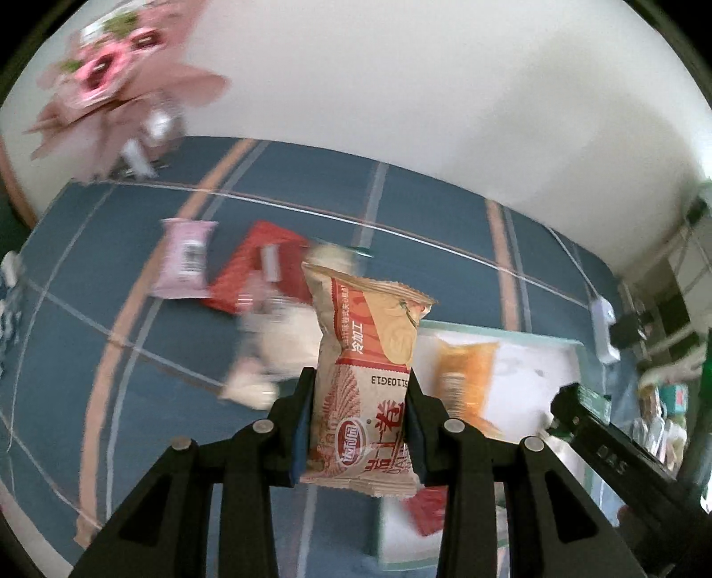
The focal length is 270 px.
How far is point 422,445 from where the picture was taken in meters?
0.07

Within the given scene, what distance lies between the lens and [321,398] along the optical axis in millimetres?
94

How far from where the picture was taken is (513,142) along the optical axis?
319 mm

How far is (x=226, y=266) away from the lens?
26.8cm

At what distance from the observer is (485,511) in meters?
0.04

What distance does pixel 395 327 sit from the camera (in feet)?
0.34

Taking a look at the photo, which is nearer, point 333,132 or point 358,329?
point 358,329

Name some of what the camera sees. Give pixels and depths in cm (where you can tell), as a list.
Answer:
- tray (530, 360): 28.5 cm
- red packet (256, 276)
- pink packet (185, 260): 22.4 cm
- pink flower bouquet (116, 85)

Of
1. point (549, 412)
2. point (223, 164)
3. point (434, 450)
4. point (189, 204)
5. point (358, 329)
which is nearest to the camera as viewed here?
point (434, 450)

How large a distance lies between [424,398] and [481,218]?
384mm

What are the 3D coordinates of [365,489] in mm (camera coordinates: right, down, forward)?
(4, 73, 90)

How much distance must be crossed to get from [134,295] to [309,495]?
0.888 feet

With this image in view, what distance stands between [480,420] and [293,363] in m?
0.16

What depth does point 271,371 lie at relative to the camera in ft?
0.65

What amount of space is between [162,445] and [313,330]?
18.0 centimetres

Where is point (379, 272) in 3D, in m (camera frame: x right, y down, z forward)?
(0.028, -0.036, 0.300)

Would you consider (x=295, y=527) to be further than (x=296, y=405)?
Yes

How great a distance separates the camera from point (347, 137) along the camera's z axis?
0.37 m
